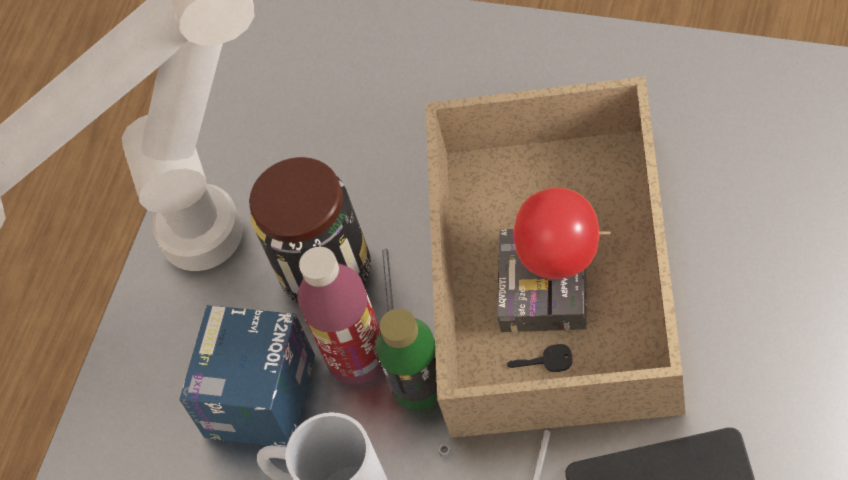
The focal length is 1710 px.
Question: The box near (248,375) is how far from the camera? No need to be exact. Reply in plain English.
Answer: Along the camera's viewing axis, the box near (248,375) is 5 ft out.

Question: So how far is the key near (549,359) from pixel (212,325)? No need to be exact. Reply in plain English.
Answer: Between the key near (549,359) and pixel (212,325), the distance is 1 ft.

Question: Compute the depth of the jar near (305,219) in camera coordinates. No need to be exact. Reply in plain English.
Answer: From the lens, the jar near (305,219) is about 5 ft away.

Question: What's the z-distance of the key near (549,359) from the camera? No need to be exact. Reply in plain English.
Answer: The estimated depth of the key near (549,359) from the camera is 5 ft.

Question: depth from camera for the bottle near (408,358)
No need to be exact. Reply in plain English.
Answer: From the lens, the bottle near (408,358) is about 5 ft away.

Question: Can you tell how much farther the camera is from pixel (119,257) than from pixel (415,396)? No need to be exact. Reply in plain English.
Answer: The depth gap between pixel (415,396) and the farther pixel (119,257) is 3 ft.

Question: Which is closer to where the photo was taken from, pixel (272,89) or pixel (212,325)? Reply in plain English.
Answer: Of pixel (212,325) and pixel (272,89), the one nearer the lens is pixel (212,325).

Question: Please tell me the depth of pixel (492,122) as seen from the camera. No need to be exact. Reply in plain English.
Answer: From the viewpoint of this photo, pixel (492,122) is 5 ft away.

